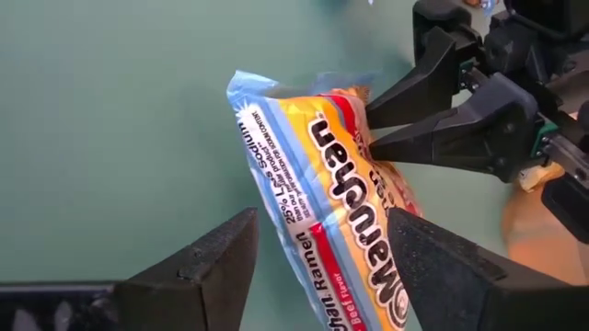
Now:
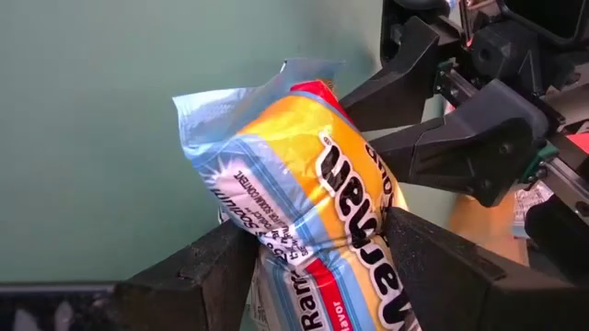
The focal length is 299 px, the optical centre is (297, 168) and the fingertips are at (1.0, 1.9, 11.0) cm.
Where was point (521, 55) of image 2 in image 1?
[524, 50]
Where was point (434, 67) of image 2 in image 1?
[456, 67]
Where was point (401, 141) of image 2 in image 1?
[421, 128]
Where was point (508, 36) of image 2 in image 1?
[512, 35]
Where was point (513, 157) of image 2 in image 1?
[517, 135]
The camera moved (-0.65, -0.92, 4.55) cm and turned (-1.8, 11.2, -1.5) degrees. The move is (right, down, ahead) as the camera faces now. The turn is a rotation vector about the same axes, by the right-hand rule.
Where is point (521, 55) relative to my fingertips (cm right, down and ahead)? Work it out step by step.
Same point in image 1: (524, 50)
Lens distortion: small
Corrected for the turn = (524, 50) rotated by (1.8, -11.2, 1.5) degrees = (448, 58)
Shift in x = 448 - 521 = -73 px
Pixels from centre = 448 - 297 = 151 px
Depth = (focal length · move right - pixels from centre · move ahead) / shift = (299 · (-0.65) - 151 · 4.55) / (-73) = (-194.35 - 687.05) / (-73) = -881.4 / (-73) = 12.1 cm
Right of the camera = (x - centre x) · depth / focal length = (521 - 297) · 12.1 / 299 = 9.1 cm
Down from the camera = (y - centre y) · depth / focal length = (55 - 168) · 12.1 / 299 = -4.6 cm
From the fingertips = (right, down, depth) - fingertips = (9.1, -4.6, 12.1) - (1.0, 1.9, 11.0) = (8.1, -6.5, 1.1) cm
Between the fingers? no
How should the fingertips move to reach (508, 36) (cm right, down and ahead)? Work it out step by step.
Same point in image 1: (512, 35)
Lens distortion: small
Corrected for the turn = (512, 35) rotated by (1.8, -11.2, 1.5) degrees = (439, 43)
Shift in x = 439 - 508 = -69 px
Pixels from centre = 439 - 297 = 142 px
Depth = (focal length · move right - pixels from centre · move ahead) / shift = (299 · (-0.65) - 142 · 4.55) / (-69) = (-194.35 - 646.1) / (-69) = -840.45 / (-69) = 12.2 cm
Right of the camera ≈ 8.8 cm
Down from the camera ≈ -5.5 cm
From the fingertips = (right, down, depth) - fingertips = (8.8, -5.5, 12.2) - (1.0, 1.9, 11.0) = (7.8, -7.4, 1.2) cm
Between the fingers? no
